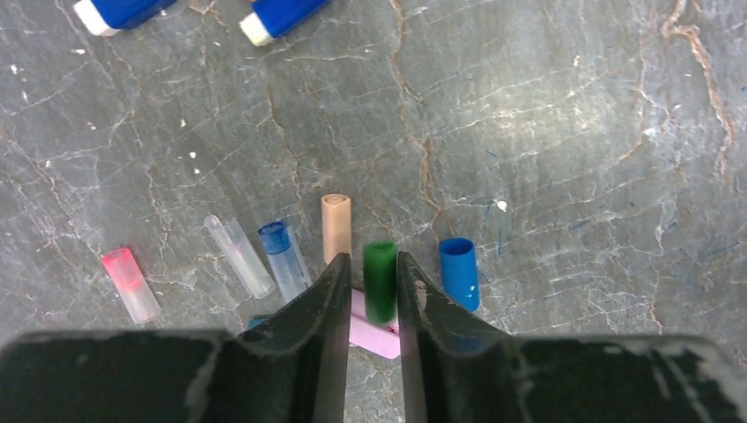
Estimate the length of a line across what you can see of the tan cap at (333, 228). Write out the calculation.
Actual size ≈ 1.2 cm
Opposite edges: (322, 229), (351, 228)
Size in the image = sqrt((351 - 322)^2 + (229 - 228)^2) = 29 px
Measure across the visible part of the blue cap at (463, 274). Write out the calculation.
Actual size ≈ 1.5 cm
Opposite edges: (440, 276), (477, 273)
Size in the image = sqrt((477 - 440)^2 + (276 - 273)^2) = 37 px
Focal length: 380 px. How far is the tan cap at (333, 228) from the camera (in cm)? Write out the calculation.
Distance from the camera = focal length * actual size / size in the image = 380 * 1.2 / 29 = 15.7 cm
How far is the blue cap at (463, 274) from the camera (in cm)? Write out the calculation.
Distance from the camera = focal length * actual size / size in the image = 380 * 1.5 / 37 = 15.4 cm
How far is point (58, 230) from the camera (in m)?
0.189
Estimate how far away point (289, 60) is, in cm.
14.1
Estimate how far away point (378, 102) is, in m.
0.144
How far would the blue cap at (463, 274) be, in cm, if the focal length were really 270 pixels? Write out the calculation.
Distance from the camera = focal length * actual size / size in the image = 270 * 1.5 / 37 = 10.9 cm
